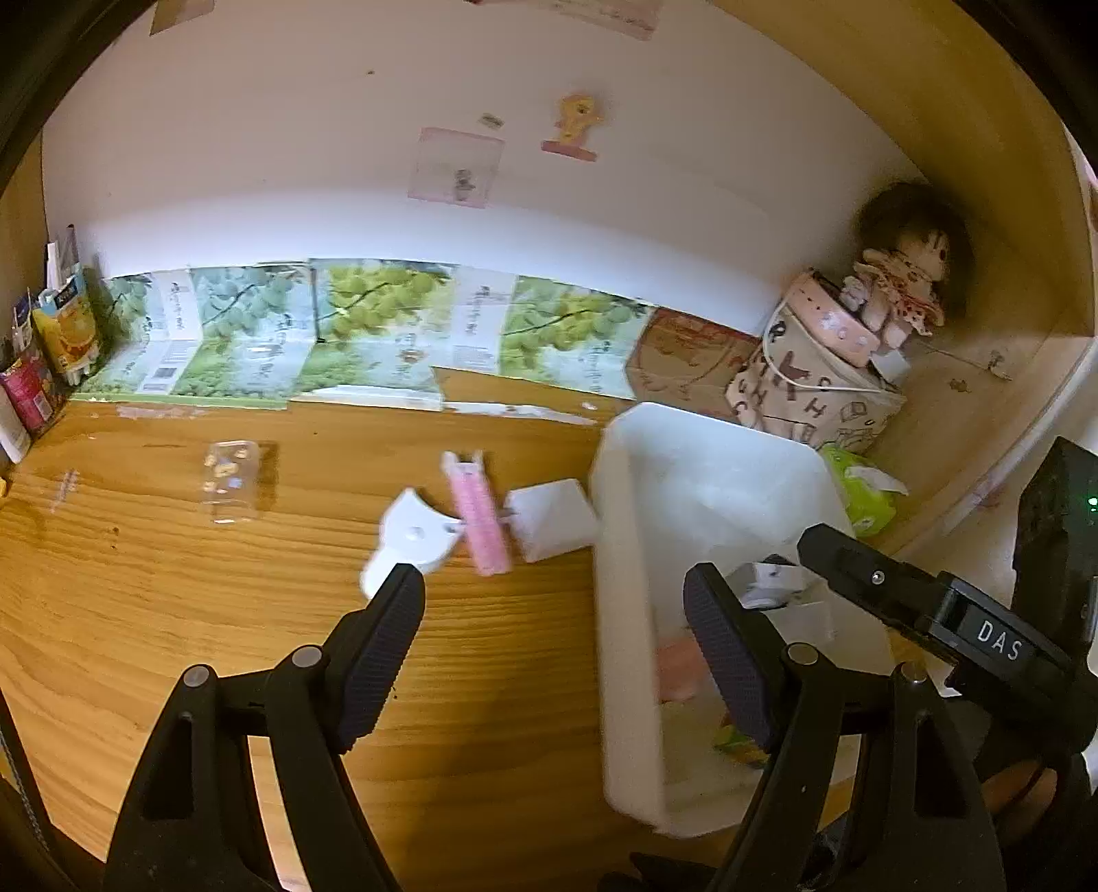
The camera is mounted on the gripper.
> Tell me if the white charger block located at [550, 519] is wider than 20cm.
No
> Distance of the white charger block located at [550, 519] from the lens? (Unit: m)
About 0.312m
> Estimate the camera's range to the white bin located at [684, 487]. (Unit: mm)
About 410mm
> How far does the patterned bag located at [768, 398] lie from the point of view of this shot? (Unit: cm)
About 45.9cm
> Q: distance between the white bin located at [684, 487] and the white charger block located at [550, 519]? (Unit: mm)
About 167mm
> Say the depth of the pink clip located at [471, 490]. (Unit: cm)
About 31.6cm
